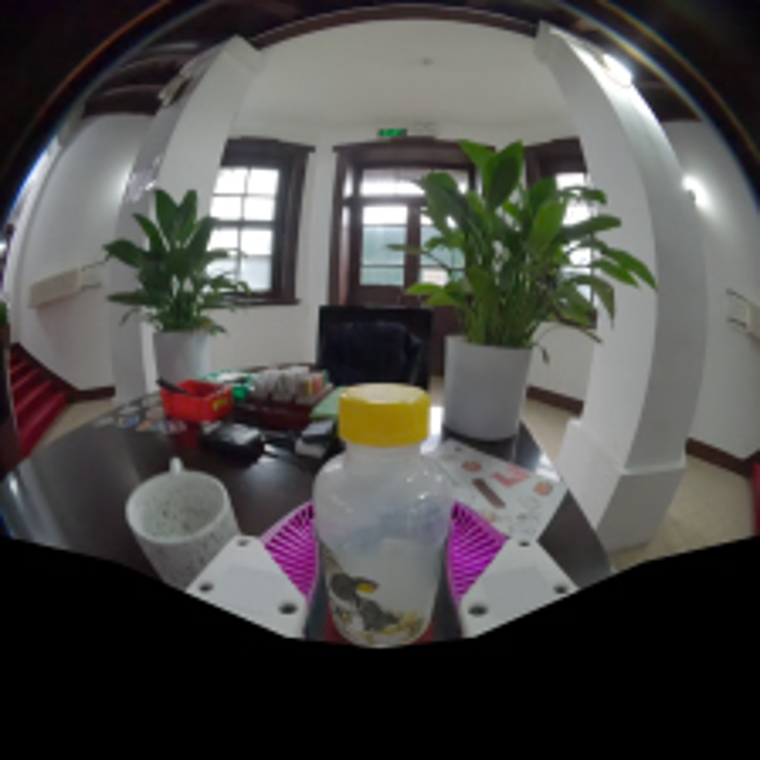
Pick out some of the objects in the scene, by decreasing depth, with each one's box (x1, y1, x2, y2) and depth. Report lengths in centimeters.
1. black chair: [316, 305, 431, 390], 97.7 cm
2. green potted plant: [105, 190, 251, 383], 54.7 cm
3. red plastic basket: [159, 380, 234, 424], 46.6 cm
4. green potted plant: [394, 139, 655, 441], 44.5 cm
5. black electronic device: [302, 421, 336, 444], 41.1 cm
6. black electronic device: [200, 421, 265, 461], 38.5 cm
7. paper sheet: [428, 441, 567, 539], 30.1 cm
8. white speckled mug: [126, 458, 241, 590], 19.8 cm

